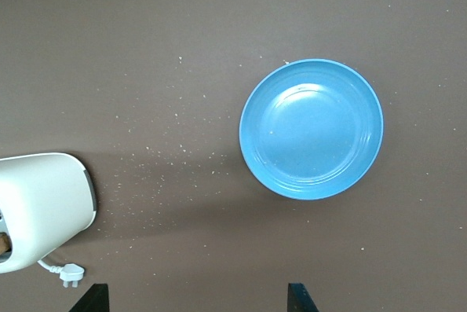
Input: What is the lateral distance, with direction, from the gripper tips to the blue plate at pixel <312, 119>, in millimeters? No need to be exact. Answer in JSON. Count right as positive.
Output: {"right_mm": 147}
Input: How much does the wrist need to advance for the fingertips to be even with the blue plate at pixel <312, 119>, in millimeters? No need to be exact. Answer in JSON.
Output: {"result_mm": 289}
